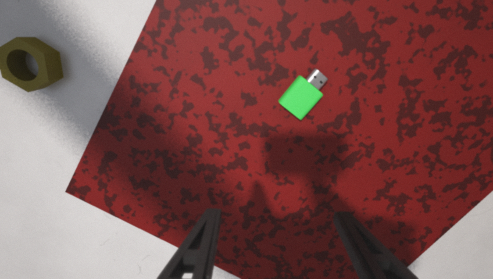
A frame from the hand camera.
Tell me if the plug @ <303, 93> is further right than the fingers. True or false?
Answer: true
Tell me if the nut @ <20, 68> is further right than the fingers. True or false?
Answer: false
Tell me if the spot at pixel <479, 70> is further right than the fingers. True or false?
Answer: true
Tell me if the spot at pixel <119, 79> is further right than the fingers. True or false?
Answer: false
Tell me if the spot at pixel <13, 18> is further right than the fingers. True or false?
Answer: false
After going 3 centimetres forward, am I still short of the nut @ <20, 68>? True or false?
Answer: true
